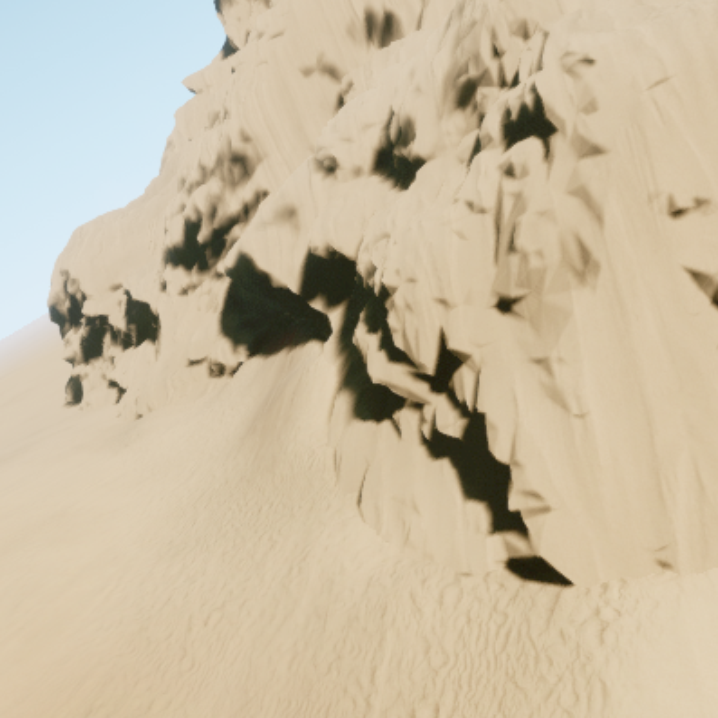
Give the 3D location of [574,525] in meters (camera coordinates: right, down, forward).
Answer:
(4.47, 3.51, 11.78)

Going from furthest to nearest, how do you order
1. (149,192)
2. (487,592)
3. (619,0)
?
(149,192) > (619,0) > (487,592)

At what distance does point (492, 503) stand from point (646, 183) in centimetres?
810

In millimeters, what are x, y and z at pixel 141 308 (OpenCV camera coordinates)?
(-18635, -3999, 50208)

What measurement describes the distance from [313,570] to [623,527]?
838 centimetres

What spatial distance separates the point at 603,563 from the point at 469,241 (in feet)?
33.1

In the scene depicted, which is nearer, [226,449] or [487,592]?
[487,592]

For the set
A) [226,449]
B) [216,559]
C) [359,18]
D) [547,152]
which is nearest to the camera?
[547,152]

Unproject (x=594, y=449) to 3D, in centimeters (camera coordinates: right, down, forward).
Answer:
(505, 202, 1244)

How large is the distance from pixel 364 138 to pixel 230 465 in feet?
55.1

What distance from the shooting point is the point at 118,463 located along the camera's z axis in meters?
32.0

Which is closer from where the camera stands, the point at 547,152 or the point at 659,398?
the point at 659,398

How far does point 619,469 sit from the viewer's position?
12.1 meters

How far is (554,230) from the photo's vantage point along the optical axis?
48.8ft

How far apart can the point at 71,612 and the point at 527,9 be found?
81.4 ft

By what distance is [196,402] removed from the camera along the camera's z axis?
37.9m

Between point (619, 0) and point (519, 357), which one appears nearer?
point (519, 357)

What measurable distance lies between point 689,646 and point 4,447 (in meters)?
69.5

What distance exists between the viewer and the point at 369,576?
14.8 meters

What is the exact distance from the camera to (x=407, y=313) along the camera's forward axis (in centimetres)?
1809

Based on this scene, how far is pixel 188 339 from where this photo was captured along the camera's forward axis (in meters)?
42.0

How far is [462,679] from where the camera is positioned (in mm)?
11084

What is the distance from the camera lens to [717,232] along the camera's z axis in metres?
13.6
